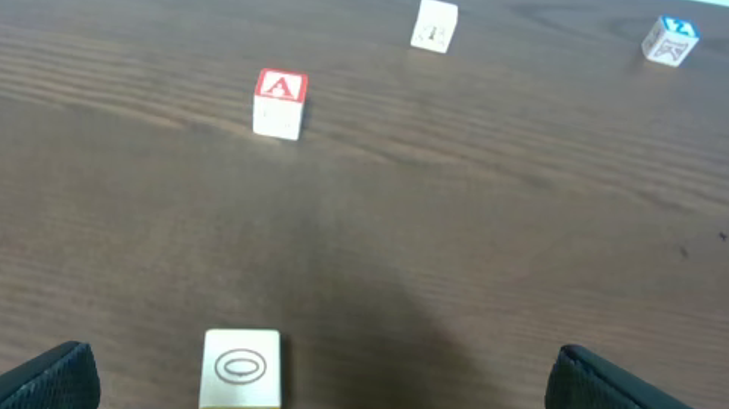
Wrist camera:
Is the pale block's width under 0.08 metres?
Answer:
Yes
